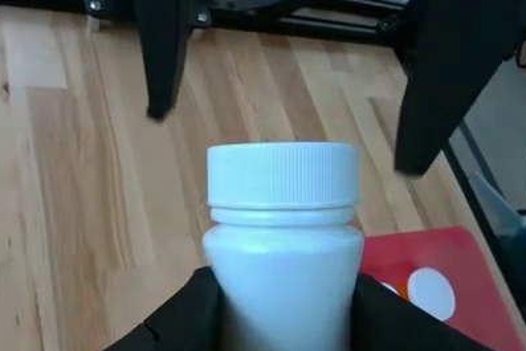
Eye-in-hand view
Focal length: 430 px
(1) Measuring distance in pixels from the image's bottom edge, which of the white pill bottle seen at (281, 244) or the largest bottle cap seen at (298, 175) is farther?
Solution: the largest bottle cap
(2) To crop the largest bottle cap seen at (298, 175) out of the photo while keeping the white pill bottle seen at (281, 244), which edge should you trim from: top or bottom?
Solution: top
